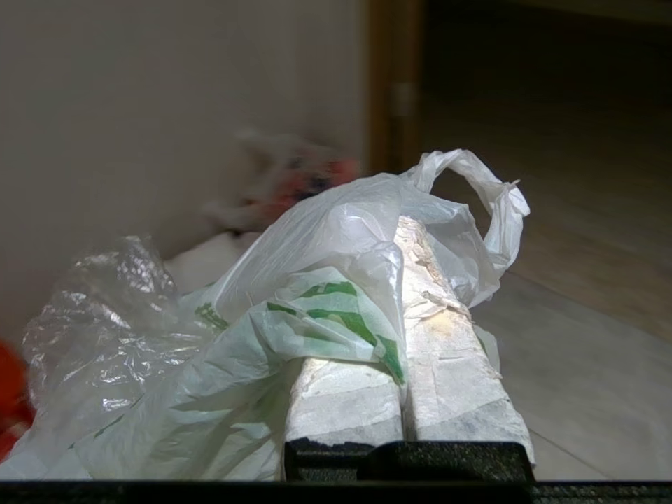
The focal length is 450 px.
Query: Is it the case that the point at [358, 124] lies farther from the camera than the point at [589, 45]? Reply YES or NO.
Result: NO
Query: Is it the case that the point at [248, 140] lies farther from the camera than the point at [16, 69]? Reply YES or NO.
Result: YES
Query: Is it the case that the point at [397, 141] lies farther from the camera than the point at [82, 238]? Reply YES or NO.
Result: YES
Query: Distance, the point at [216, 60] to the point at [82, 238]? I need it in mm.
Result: Approx. 470 mm
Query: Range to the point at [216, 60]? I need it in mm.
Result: Approx. 990 mm
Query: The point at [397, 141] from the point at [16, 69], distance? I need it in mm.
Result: Approx. 944 mm
